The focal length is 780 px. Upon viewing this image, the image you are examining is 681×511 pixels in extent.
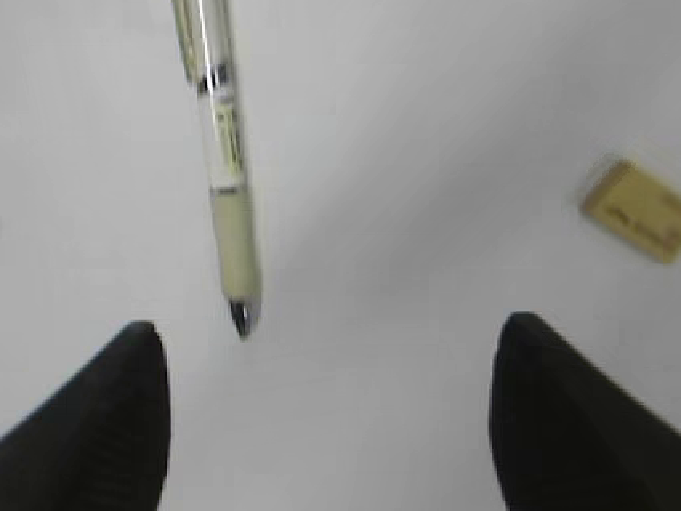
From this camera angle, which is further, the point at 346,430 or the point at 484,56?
the point at 346,430

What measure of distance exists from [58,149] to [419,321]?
0.431 ft

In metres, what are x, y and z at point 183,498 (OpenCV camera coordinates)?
(-0.058, 0.089, 0.295)

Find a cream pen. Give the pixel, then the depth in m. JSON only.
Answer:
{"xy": [217, 132], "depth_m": 0.241}

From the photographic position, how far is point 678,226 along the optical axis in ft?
0.82

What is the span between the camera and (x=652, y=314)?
27.3cm

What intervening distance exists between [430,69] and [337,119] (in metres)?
0.03

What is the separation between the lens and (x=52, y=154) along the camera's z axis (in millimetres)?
250

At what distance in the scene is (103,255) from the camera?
262mm

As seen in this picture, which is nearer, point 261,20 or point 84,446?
point 84,446

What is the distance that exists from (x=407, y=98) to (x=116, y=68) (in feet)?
0.30

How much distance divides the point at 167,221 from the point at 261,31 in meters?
0.07

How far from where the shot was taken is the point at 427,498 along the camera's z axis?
0.30 metres

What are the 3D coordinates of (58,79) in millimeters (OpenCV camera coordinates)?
(-87, -55, 242)

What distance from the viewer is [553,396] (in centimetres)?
9.5

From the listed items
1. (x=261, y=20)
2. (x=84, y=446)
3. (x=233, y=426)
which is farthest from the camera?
(x=233, y=426)

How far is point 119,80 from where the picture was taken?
0.24 meters

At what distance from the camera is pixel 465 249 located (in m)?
0.26
